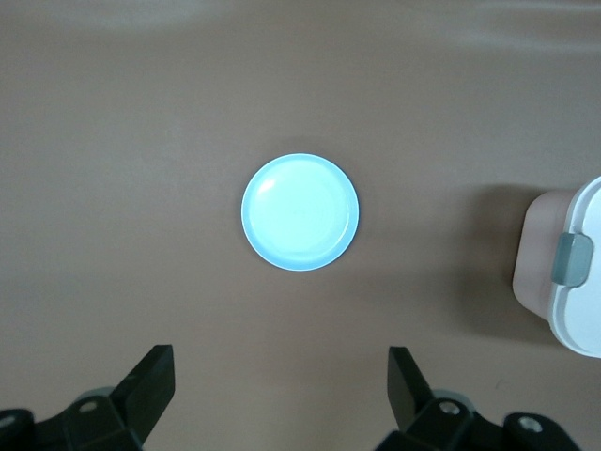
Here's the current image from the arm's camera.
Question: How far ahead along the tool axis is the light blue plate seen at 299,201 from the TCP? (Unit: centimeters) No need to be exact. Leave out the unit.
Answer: 43

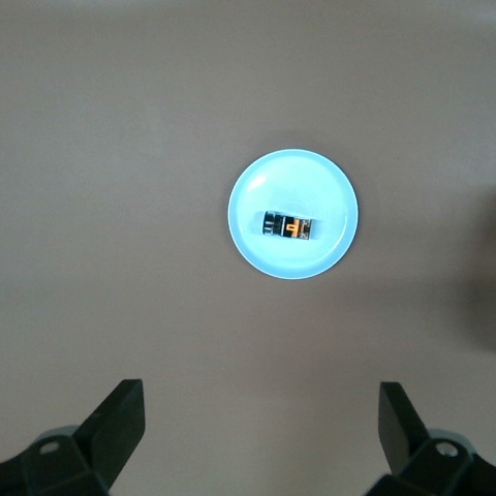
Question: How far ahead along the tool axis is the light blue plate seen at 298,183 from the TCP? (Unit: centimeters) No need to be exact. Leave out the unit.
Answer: 43

